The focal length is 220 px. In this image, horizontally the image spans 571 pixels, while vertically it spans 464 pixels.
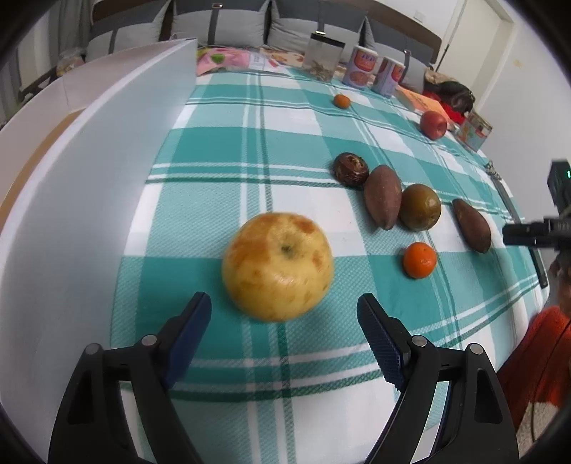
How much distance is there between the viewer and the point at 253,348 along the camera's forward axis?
126 millimetres

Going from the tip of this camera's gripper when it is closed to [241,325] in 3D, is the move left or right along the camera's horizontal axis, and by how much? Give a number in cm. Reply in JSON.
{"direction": "left", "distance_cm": 2.6}

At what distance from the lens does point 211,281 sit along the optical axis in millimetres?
145

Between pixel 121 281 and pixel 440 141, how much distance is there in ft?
2.070

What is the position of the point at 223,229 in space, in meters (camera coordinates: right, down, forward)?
(-0.047, -0.006, 0.169)

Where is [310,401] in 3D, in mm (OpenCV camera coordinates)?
(18, 106, 111)

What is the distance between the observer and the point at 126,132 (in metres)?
0.123

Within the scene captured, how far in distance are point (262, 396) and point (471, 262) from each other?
27.8 cm

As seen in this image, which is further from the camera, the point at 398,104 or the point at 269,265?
the point at 398,104

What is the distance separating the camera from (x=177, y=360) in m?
0.066

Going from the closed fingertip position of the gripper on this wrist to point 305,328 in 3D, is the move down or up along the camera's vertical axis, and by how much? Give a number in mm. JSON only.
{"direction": "down", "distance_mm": 27}

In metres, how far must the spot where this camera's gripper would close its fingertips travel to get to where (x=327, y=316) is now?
0.041

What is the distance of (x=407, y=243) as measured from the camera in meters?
0.196

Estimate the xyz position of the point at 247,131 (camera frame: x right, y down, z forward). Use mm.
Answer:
(-44, -128, 247)

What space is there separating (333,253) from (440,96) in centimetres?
159.2

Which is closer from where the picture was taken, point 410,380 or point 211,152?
point 410,380

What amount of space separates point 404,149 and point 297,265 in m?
0.325

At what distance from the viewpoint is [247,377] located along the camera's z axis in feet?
0.377

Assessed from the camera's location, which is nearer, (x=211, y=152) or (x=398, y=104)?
(x=211, y=152)

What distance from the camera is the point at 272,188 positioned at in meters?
0.201

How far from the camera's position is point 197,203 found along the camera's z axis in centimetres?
17.8

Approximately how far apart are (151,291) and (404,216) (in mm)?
232

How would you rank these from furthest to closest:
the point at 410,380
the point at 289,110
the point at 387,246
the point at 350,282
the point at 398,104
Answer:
the point at 398,104 > the point at 289,110 > the point at 387,246 > the point at 350,282 > the point at 410,380

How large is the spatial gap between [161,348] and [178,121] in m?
0.280

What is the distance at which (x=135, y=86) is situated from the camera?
11.5 cm

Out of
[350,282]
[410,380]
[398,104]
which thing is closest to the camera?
[410,380]

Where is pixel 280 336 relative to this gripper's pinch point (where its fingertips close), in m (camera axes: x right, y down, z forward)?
(-0.001, 0.030, 0.003)
